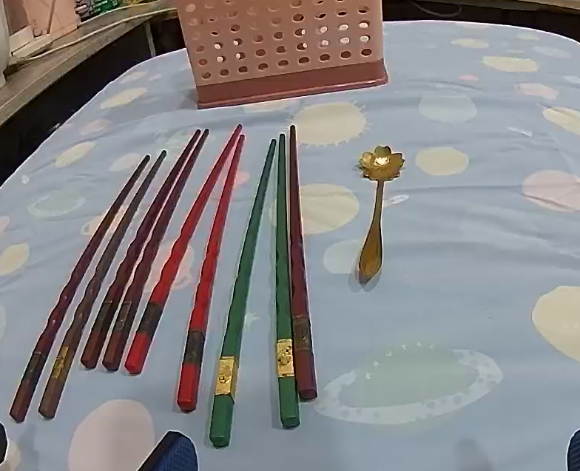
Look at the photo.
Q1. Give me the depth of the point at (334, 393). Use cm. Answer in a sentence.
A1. Looking through the camera, the point at (334, 393) is about 17.4 centimeters away.

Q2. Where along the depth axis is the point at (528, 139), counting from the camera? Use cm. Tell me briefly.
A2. The depth of the point at (528, 139) is 29.9 centimeters.

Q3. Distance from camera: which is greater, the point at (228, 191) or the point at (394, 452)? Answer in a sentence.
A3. Of the pair the point at (228, 191) and the point at (394, 452), the one farther out is the point at (228, 191).

